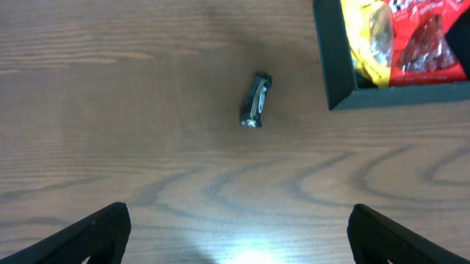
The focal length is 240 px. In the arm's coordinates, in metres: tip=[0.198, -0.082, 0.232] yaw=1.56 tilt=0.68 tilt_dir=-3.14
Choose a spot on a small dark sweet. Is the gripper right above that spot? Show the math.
Small dark sweet: pixel (250, 114)
Going straight down, the gripper lands at: (237, 194)
Gap right in the picture ~ 0.018 m
Gap up in the picture ~ 0.109 m
Picture right, in the arm's axes = (cos(yaw), sin(yaw)) = (cos(1.56), sin(1.56)) = (0.011, 1.000)
Picture up, in the arm's axes = (-sin(yaw), cos(yaw)) = (-1.000, 0.011)
Move = gap right * picture right + gap up * picture up = 0.018 * (0.011, 1.000) + 0.109 * (-1.000, 0.011) = (-0.109, 0.019) m
Goal = tip + move = (0.198, -0.082) + (-0.109, 0.019) = (0.089, -0.063) m
Distance to move = sqrt((-0.109)**2 + 0.019**2) = 0.111 m
Lined up (within 0.02 m)? 0.111 >= 0.02, so no
